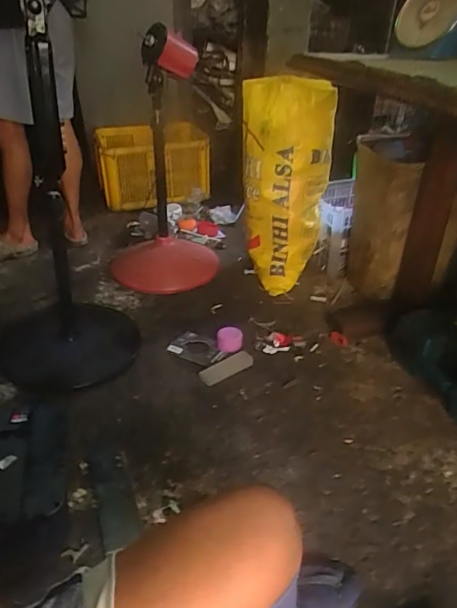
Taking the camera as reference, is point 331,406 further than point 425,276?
No

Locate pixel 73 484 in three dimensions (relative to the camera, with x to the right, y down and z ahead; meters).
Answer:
(-0.323, 0.375, 1.001)

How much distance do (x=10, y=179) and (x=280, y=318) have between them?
3.698 feet

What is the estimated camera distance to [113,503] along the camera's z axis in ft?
3.203

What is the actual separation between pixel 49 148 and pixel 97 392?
0.613m

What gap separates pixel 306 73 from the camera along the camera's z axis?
1.407m

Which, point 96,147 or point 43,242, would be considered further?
point 96,147

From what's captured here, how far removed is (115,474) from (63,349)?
47.3 cm

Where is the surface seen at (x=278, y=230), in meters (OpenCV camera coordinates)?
(0.164, -0.239, 1.575)

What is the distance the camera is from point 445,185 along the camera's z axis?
129.9 centimetres

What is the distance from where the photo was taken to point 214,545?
0.399 metres

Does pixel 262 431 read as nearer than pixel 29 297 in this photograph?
Yes

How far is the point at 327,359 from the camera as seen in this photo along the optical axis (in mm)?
1357

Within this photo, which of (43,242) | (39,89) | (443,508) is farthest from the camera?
(43,242)

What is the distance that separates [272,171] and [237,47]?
39.29 inches

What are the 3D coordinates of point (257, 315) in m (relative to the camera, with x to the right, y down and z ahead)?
(0.093, 0.037, 1.550)

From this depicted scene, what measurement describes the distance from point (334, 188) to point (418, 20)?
24.47 inches

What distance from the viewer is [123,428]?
45.10 inches

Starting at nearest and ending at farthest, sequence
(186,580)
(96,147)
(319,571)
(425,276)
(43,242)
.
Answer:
(186,580)
(319,571)
(425,276)
(43,242)
(96,147)

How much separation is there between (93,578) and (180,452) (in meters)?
0.701

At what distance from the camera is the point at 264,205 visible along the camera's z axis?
5.116 ft

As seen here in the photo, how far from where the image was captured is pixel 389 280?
1563 millimetres

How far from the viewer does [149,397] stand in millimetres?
1239
